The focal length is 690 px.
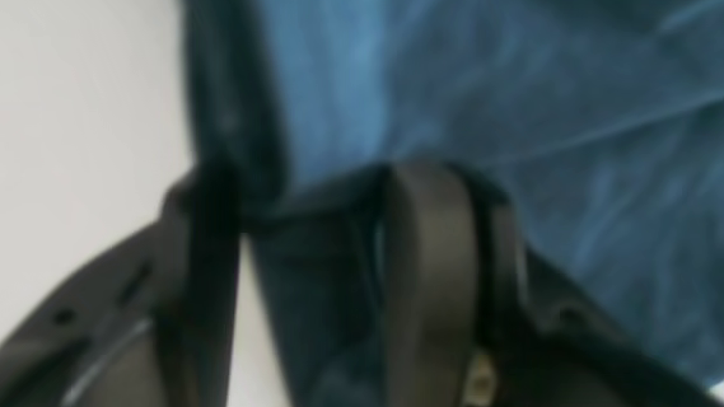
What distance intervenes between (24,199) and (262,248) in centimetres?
4.3

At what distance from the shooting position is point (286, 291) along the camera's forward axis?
0.426 ft

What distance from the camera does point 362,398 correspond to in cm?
13.7

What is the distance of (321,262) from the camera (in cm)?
12.9

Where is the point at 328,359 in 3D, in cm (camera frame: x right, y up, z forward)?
(-0.7, -3.1, 13.5)

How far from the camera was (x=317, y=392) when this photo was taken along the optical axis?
135 mm

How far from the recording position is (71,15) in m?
0.11

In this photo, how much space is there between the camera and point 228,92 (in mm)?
115

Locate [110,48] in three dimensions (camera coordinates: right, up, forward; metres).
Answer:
(-0.042, 0.026, 0.116)

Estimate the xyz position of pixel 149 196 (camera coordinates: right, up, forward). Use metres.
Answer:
(-0.038, 0.001, 0.123)

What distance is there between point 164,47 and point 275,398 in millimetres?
71

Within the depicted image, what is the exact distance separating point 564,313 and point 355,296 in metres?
0.05

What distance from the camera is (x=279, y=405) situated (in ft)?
0.46

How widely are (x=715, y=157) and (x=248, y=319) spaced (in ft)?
0.32

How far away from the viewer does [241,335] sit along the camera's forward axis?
13.4 centimetres

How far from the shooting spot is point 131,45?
117 mm

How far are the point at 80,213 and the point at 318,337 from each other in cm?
5.0
